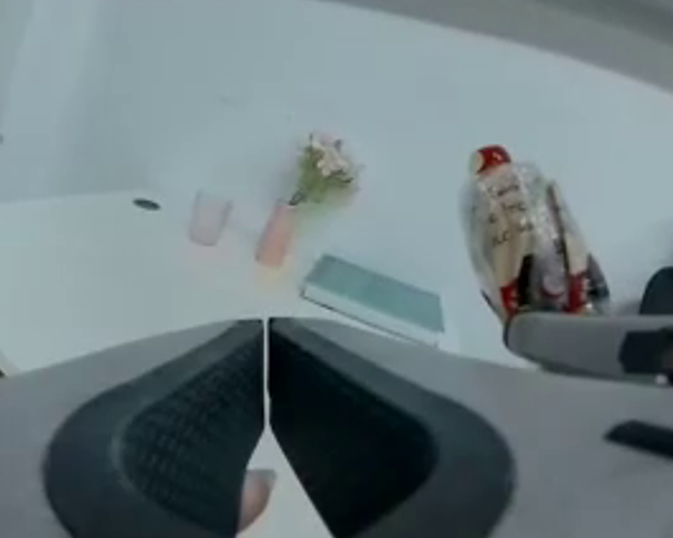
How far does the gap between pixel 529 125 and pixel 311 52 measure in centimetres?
47.4

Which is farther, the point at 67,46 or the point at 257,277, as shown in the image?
the point at 67,46

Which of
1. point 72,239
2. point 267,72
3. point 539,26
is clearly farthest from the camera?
point 267,72

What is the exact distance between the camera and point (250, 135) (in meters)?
0.810

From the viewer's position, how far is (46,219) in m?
0.552

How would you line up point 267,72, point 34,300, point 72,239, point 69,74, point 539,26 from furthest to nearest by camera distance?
point 69,74 → point 267,72 → point 539,26 → point 72,239 → point 34,300

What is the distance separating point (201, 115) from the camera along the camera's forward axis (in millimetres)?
820

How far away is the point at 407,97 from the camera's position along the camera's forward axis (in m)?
0.719

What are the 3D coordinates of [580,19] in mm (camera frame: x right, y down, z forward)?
(510, -437, 605)

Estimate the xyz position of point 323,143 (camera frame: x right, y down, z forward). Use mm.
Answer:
(-19, -224, 672)

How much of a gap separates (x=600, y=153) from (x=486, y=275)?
64.8 centimetres

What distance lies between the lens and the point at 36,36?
70.3 centimetres

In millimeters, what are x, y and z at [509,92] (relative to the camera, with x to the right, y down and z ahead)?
(349, -315, 678)

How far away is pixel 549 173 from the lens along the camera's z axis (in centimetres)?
71.1

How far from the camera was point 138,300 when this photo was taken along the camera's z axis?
0.492 m

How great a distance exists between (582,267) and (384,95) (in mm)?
624

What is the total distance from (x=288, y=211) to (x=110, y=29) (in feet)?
2.537

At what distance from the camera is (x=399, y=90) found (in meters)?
0.718

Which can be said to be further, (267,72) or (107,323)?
(267,72)

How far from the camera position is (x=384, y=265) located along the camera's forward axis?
0.831 metres

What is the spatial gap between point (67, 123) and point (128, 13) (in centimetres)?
39.9

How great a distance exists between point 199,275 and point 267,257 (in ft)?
0.533

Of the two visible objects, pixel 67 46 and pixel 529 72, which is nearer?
pixel 529 72
